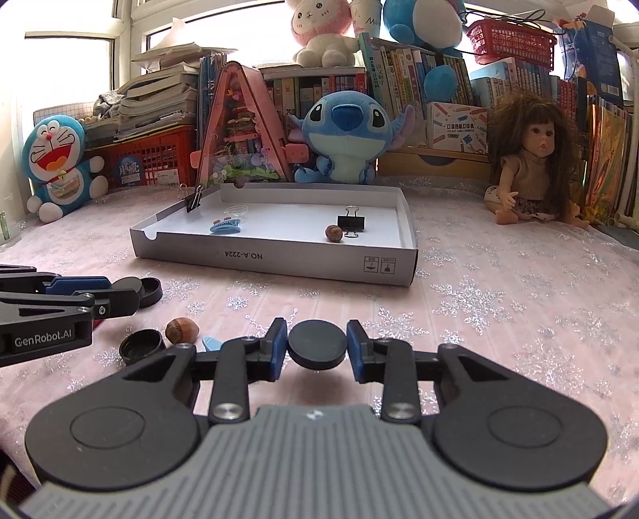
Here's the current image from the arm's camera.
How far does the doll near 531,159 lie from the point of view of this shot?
397 millimeters

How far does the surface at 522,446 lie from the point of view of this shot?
38 millimeters

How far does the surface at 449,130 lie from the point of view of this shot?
503 millimeters

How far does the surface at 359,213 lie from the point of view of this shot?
415 millimeters

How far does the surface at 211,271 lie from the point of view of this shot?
275 millimeters

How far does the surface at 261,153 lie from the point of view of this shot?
469 millimeters

